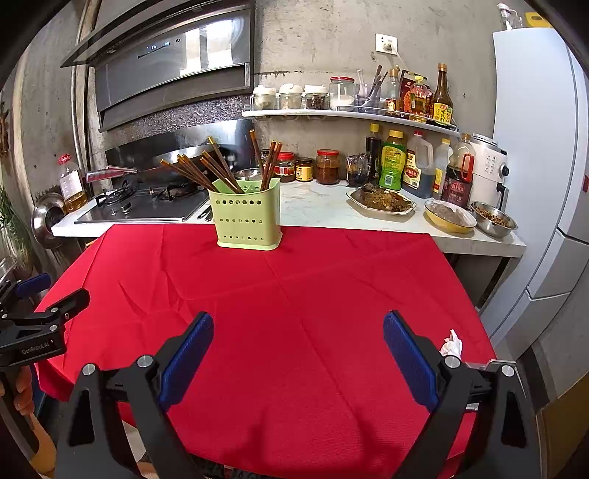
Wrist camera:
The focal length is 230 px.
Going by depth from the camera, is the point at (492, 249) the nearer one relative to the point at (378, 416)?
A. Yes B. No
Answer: B
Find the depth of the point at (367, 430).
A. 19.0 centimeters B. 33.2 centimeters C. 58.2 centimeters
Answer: A
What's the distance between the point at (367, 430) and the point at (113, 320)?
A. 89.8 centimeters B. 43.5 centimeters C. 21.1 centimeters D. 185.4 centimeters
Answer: B
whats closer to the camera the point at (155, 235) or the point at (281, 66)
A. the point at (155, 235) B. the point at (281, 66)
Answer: A
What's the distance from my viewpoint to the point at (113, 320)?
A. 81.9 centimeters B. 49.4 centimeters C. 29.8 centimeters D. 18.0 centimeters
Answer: C
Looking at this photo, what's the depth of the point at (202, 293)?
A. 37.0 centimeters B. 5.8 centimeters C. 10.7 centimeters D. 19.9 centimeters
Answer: A
